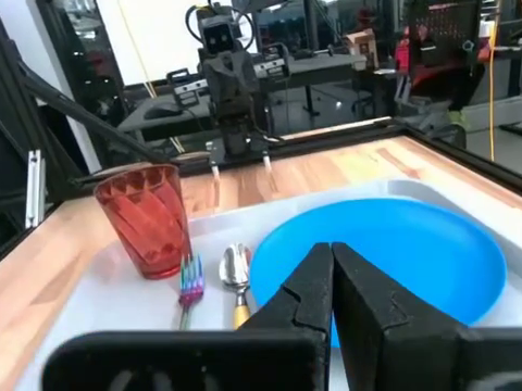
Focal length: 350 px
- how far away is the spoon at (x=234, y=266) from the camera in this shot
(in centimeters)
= 37.1
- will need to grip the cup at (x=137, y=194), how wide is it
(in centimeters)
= 7.3
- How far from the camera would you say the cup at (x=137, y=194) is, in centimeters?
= 34.5
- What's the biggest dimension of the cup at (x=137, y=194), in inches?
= 5.0
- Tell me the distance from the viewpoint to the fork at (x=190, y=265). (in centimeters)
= 40.1
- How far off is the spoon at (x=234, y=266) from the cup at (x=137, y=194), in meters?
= 0.121
